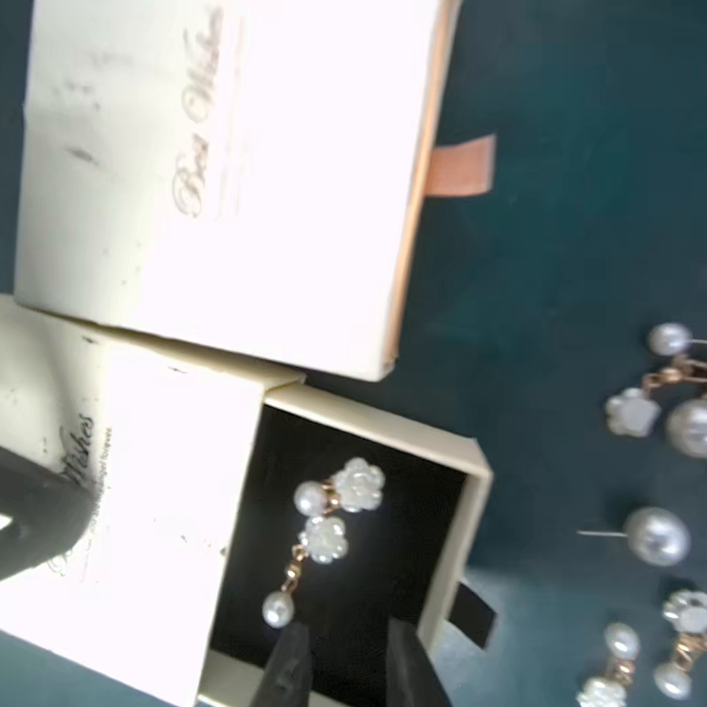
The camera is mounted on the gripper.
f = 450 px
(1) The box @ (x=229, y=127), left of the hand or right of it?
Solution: Left.
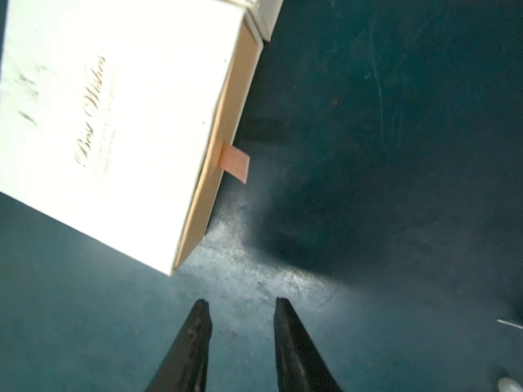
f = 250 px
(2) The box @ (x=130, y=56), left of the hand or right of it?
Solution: Left.
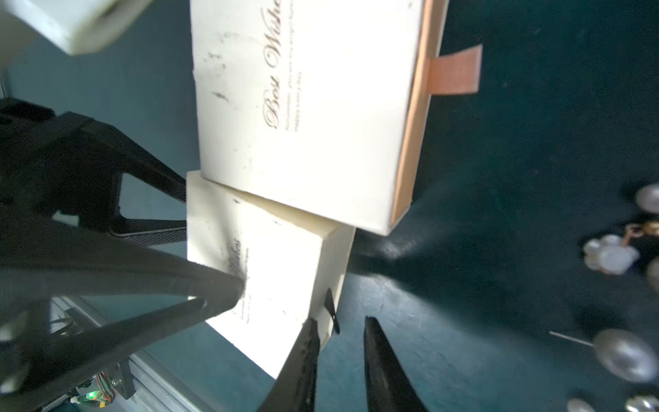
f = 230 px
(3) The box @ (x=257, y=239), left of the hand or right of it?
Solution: Left.
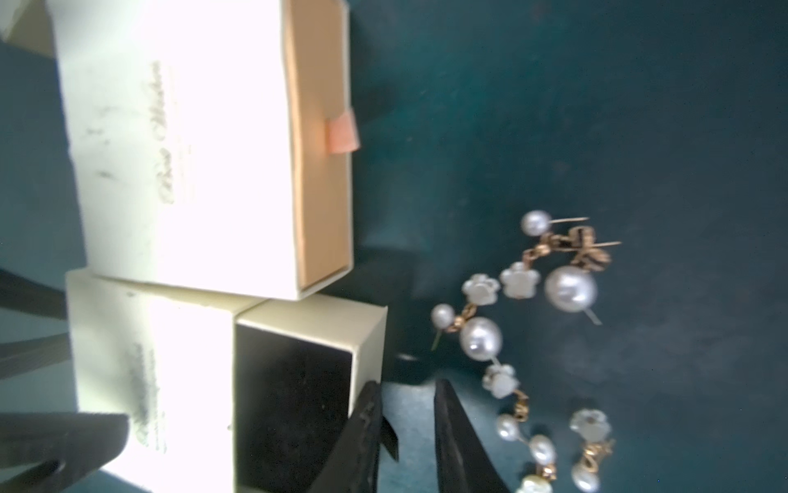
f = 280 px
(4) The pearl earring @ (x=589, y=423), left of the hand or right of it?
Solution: Right.
